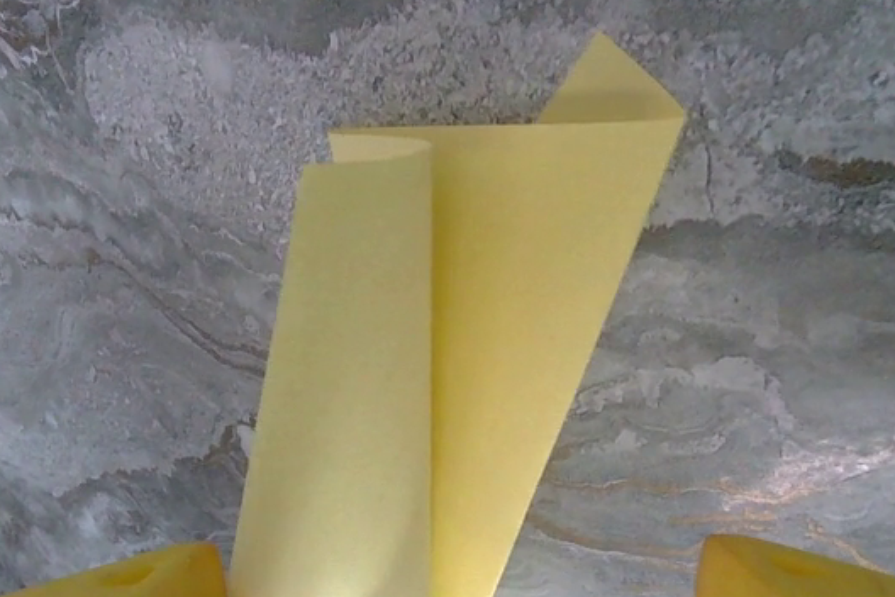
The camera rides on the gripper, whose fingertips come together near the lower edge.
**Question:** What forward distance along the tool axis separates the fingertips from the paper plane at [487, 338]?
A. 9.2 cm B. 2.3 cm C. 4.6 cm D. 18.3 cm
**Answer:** C

